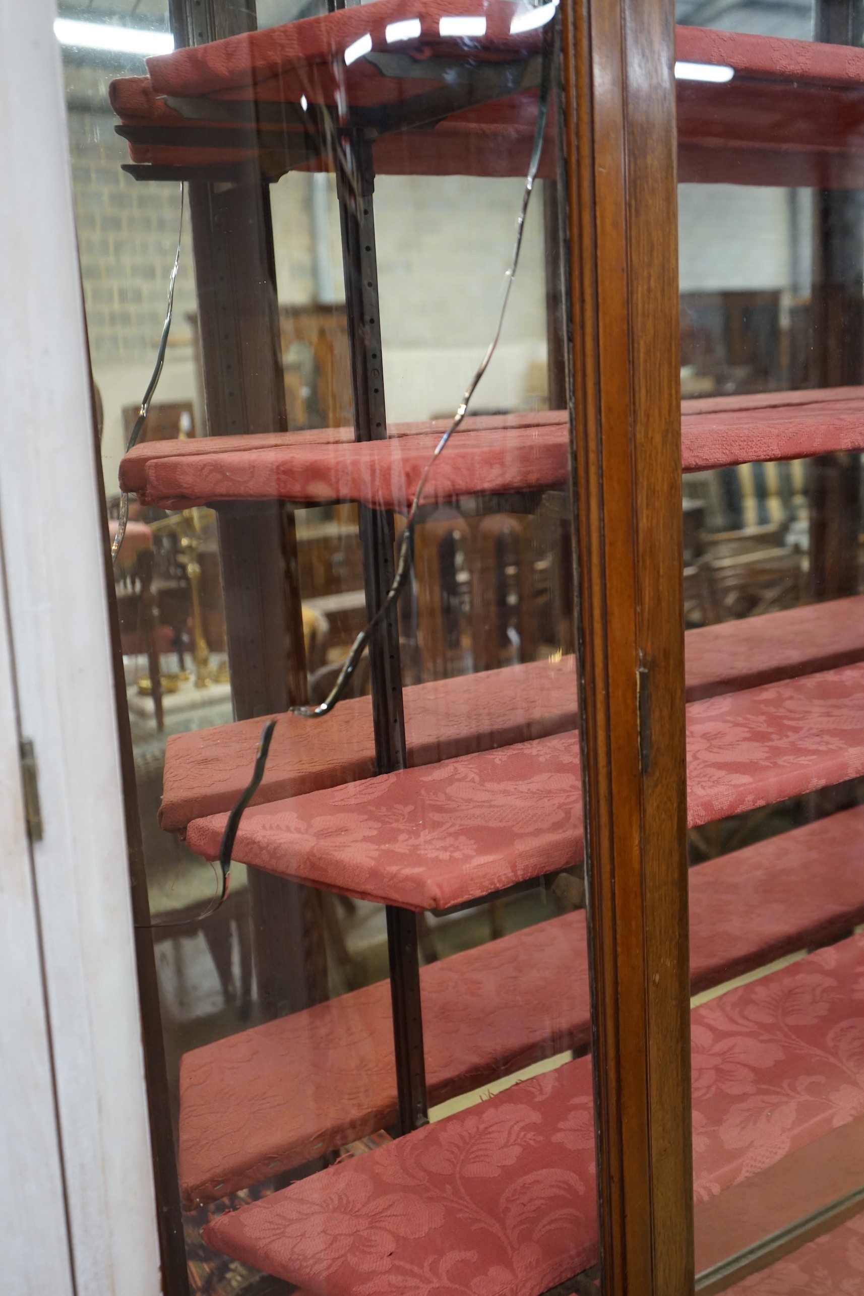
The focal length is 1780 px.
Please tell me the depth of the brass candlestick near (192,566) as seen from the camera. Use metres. 4.95 metres.
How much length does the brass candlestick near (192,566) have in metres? 0.50 metres.
